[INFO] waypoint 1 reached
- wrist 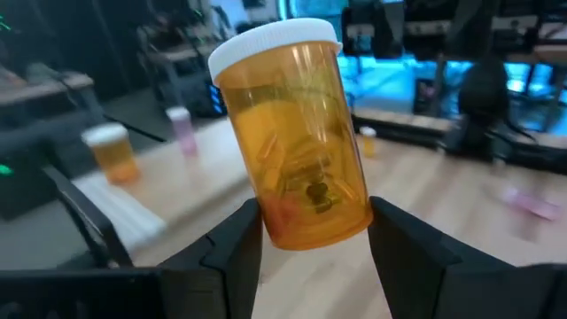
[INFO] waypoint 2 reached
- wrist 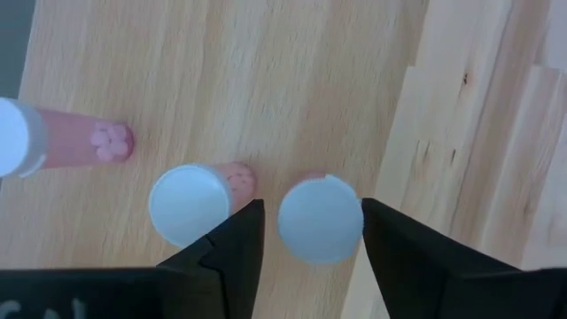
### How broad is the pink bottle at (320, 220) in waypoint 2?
I'd say 2.5 cm.

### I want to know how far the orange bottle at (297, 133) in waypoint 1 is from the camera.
That's 8.7 cm.

